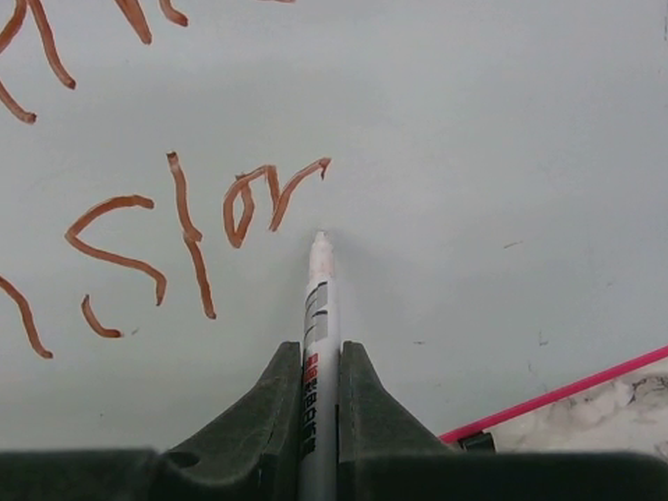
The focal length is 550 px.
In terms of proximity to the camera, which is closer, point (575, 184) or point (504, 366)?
point (575, 184)

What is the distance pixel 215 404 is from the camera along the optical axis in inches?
8.76

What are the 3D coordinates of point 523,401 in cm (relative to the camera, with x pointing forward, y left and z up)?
(24.3, -8.7, -6.9)

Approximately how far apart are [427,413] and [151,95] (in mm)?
168

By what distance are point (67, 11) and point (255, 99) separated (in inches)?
2.28

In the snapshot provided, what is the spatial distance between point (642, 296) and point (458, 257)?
0.090m

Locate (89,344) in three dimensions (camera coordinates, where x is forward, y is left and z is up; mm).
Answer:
(206, 92, -35)

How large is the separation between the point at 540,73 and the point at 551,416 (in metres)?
0.170

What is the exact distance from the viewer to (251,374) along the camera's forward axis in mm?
219

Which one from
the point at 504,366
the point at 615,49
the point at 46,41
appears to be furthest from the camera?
the point at 504,366

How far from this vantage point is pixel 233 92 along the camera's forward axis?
6.95 inches

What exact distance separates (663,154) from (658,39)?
4.2 centimetres

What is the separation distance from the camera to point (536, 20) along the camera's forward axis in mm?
180

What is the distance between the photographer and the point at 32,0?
0.160 m

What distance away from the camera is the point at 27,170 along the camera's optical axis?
0.179 m

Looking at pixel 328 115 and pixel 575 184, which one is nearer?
pixel 328 115

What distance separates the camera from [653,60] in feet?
0.627

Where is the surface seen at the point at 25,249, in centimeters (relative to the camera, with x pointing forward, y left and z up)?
(18.9, 10.5, 0.0)

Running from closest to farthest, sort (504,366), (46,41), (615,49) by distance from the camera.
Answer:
1. (46,41)
2. (615,49)
3. (504,366)

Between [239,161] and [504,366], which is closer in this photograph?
[239,161]

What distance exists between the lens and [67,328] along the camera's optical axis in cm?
20.3

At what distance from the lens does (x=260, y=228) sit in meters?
0.195
